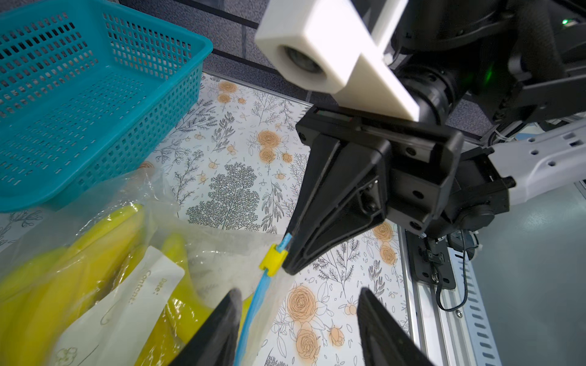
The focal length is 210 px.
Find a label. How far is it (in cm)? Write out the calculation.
Position in the image: (104, 338)
Edges: (100, 301), (144, 344)
Size in the image = √((144 − 100)² + (344 − 301)²) = 62 px
Real size ≈ 5.0 cm
Distance = focal length × real size / size in the image = 210 × 5.0 / 62 = 16.9 cm
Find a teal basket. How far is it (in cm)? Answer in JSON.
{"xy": [100, 67], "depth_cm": 41.0}
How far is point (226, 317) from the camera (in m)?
0.077
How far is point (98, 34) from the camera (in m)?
0.389
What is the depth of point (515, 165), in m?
0.252
